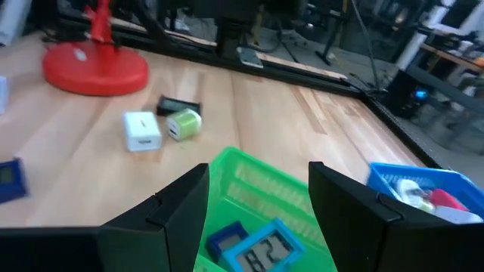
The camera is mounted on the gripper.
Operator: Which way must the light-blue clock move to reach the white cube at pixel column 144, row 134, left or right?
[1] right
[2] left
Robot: 2
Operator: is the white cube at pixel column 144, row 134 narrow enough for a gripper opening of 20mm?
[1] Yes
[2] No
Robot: 2
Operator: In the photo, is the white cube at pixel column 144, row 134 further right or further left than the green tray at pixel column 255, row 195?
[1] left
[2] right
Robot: 1
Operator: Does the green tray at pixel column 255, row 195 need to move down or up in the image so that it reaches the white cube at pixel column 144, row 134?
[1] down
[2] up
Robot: 2
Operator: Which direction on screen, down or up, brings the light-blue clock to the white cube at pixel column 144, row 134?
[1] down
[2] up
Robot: 2
